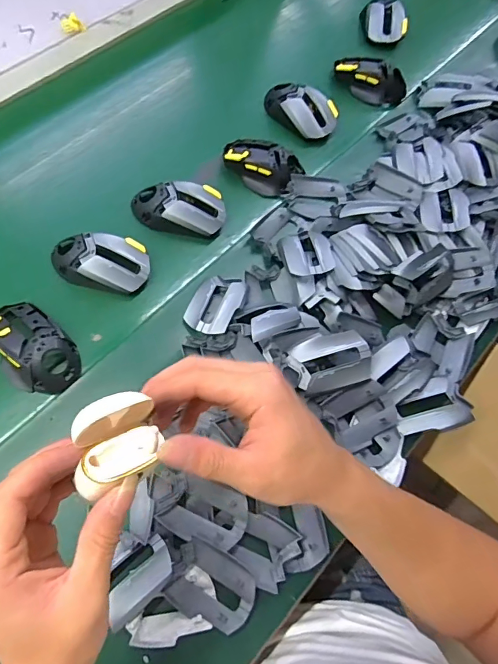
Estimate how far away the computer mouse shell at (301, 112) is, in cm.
66.3
